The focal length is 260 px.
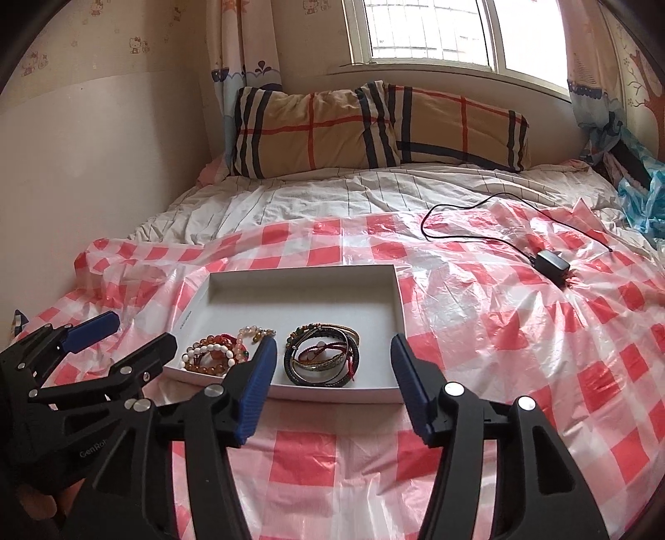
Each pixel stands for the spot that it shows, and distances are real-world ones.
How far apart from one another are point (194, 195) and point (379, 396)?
95.1cm

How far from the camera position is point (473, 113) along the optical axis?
70.8 cm

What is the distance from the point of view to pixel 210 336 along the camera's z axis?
30.7 cm

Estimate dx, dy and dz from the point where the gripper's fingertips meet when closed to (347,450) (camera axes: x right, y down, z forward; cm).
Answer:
(1.1, 11.8, 6.2)

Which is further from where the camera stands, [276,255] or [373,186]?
[373,186]

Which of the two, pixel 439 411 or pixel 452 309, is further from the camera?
pixel 452 309

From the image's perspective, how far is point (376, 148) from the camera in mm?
803

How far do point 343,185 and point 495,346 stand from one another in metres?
0.662

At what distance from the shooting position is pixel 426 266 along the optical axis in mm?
375

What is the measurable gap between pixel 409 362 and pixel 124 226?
0.998 m

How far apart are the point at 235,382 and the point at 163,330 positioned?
0.333 metres

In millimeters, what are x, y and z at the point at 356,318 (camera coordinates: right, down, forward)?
(29, 51, 321)

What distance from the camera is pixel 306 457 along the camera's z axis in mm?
188

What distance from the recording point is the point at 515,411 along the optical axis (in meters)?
0.060

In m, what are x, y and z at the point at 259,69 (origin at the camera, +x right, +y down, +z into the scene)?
(-0.312, -0.877, 0.773)

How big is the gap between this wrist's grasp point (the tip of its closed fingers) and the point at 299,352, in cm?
17.2

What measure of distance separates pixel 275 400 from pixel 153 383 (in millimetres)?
179

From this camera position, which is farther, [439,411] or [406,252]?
[406,252]

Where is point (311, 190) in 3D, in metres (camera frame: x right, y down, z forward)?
(-0.071, -0.273, 0.762)

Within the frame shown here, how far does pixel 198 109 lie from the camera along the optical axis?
3.098 ft

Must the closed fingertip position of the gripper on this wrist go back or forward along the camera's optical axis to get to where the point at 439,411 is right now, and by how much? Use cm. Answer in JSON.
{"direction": "back", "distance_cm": 5.8}

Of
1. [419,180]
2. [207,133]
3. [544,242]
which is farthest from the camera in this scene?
[207,133]

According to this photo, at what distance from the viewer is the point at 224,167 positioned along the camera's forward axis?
91.2 cm

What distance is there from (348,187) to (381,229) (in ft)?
0.966

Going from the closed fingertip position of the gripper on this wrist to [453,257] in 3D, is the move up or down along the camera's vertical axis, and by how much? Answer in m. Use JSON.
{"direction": "up", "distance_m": 0.069}

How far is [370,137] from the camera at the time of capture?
79.0 centimetres

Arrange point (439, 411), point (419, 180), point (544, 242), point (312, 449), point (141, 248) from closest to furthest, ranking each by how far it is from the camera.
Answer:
point (439, 411) < point (312, 449) < point (544, 242) < point (141, 248) < point (419, 180)
